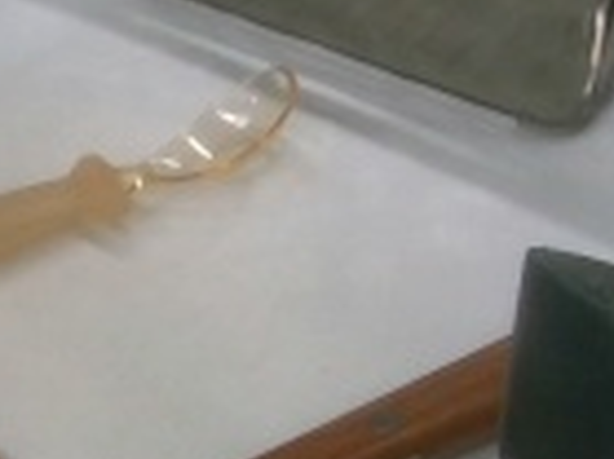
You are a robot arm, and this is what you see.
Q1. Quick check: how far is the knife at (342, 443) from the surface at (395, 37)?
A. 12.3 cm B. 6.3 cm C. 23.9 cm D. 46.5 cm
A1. A

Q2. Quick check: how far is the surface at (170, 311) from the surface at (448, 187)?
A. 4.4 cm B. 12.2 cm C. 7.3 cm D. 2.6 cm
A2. C

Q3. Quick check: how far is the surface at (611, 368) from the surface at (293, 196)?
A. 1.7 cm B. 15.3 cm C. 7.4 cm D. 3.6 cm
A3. B

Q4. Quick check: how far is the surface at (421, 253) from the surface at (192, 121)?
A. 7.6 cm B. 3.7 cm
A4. A

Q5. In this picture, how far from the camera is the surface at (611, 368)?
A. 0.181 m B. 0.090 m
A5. B

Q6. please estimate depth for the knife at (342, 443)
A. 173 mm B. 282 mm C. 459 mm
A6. A

